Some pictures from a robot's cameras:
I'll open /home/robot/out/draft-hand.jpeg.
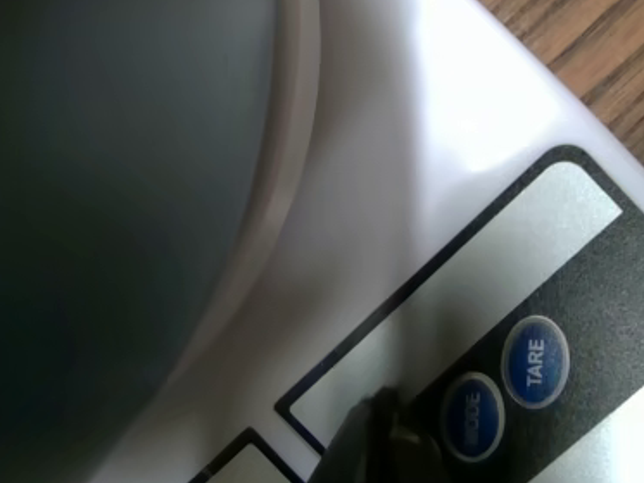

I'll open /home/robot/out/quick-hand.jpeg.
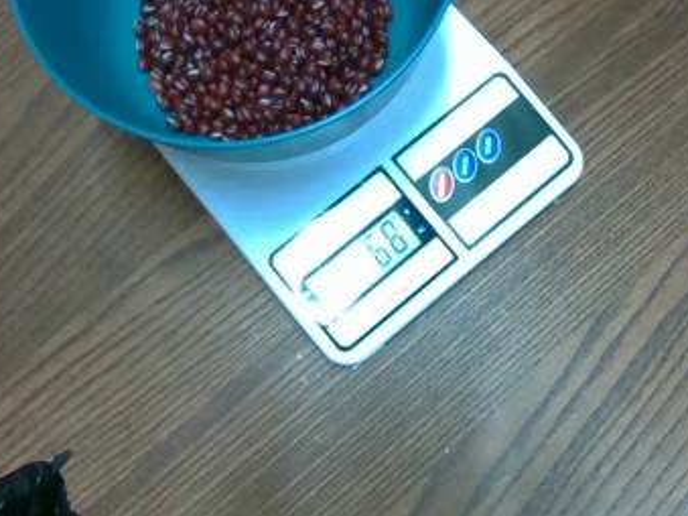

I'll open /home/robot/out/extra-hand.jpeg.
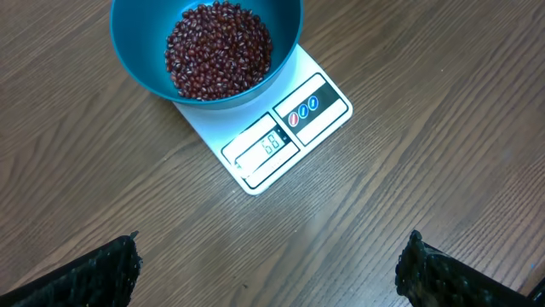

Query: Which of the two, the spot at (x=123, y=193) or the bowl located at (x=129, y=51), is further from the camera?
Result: The spot at (x=123, y=193) lies farther out.
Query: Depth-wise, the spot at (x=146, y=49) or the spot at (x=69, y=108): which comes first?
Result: Closer: the spot at (x=146, y=49)
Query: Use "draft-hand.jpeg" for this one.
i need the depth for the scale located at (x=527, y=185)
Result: 0.088 metres from the camera.
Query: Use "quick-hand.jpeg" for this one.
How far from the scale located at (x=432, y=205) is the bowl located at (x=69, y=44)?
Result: Around 0.162 metres.
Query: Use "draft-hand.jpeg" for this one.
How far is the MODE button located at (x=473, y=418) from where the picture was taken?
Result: I'd say 0.093 metres.
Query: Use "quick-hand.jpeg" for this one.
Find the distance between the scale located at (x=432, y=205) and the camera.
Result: Depth: 0.300 metres.
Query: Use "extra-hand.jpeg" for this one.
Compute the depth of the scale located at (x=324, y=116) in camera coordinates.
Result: Maybe 0.306 metres.
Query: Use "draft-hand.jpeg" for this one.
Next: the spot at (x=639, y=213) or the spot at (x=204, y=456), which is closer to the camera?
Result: Closer: the spot at (x=639, y=213)
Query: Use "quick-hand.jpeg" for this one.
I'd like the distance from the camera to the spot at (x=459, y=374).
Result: I'd estimate 0.301 metres.
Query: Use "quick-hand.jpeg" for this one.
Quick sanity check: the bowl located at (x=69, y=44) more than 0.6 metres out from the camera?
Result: no
